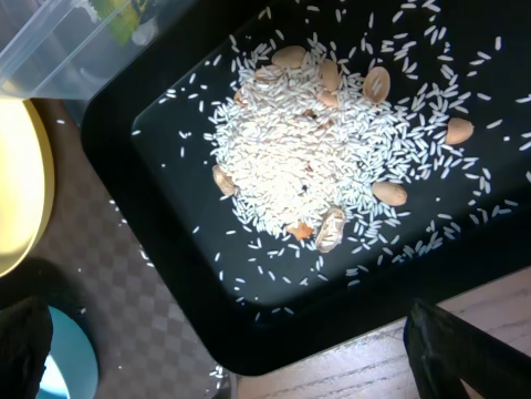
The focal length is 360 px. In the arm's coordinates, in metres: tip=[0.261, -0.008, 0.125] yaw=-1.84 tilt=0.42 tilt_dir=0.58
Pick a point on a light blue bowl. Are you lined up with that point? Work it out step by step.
Light blue bowl: at (70, 377)
Going straight down, the gripper lands at: (294, 223)
Offset right in the picture ≈ -0.157 m
Offset up in the picture ≈ -0.123 m
Picture right, in the arm's axes = (cos(yaw), sin(yaw)) = (cos(-1.84), sin(-1.84)) = (-0.266, -0.964)
Picture up, in the arm's axes = (-sin(yaw), cos(yaw)) = (0.964, -0.266)
Move = offset right × picture right + offset up × picture up = -0.157 × (-0.266, -0.964) + (-0.123) × (0.964, -0.266) = (-0.077, 0.184) m
Goal = tip + move = (0.261, -0.008) + (-0.077, 0.184) = (0.184, 0.176) m
Length of the move = √((-0.077)² + 0.184²) = 0.199 m
Lined up (within 0.02 m)? 0.199 ≥ 0.02, so no
